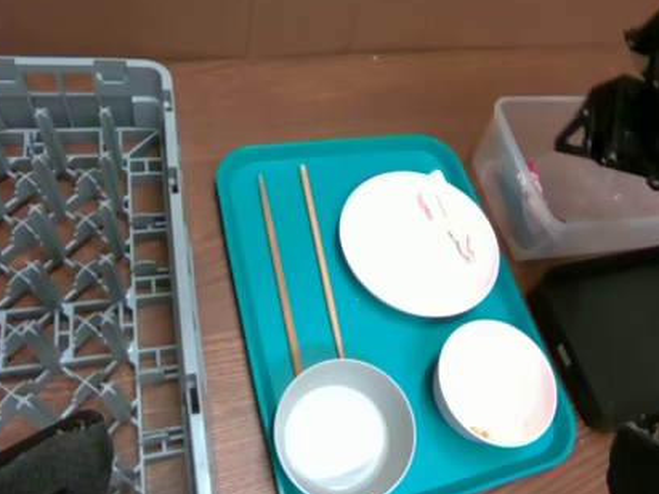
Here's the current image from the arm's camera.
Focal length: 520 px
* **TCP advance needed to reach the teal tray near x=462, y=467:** 27.8 cm.
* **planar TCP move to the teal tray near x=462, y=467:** Right 9.4 cm / down 32.0 cm.
